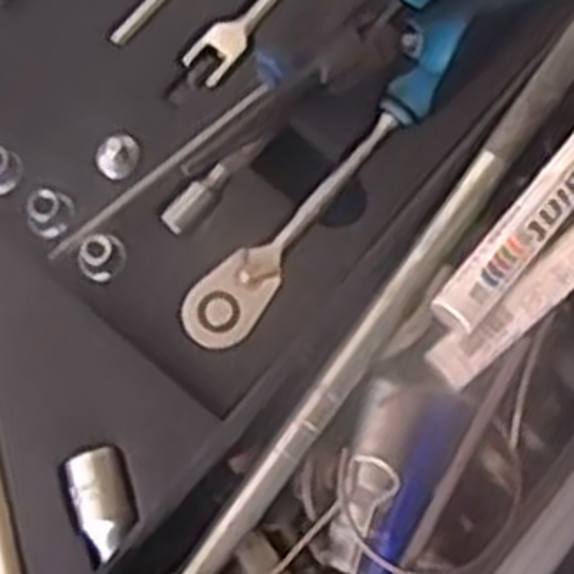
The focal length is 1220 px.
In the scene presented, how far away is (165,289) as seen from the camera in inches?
17.32

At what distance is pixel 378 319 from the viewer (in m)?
0.382

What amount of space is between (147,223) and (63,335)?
0.051m

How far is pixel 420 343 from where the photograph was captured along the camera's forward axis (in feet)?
1.231

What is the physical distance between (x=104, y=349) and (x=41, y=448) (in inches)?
1.60

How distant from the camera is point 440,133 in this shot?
44.9 cm

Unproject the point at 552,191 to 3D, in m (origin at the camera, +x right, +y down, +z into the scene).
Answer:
(0.081, -0.029, 0.371)

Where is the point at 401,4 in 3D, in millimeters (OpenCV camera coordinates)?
(40, -99, 426)

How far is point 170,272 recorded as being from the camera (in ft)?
1.449

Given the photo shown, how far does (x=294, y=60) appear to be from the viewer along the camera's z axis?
43.7 cm

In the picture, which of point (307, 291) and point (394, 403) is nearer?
point (394, 403)

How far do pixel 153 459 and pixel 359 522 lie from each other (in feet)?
0.264

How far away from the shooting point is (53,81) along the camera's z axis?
458 millimetres

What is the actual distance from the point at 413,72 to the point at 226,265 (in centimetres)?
9.9

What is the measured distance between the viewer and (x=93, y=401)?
0.426 m

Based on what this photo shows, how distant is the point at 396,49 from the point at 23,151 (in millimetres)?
141

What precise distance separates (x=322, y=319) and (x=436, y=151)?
0.255 feet

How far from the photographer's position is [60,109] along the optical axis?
1.499ft

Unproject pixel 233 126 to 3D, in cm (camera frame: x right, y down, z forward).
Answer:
(-1.9, -5.6, 43.2)

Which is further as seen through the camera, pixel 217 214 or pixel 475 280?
pixel 217 214

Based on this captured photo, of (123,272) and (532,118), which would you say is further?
(123,272)
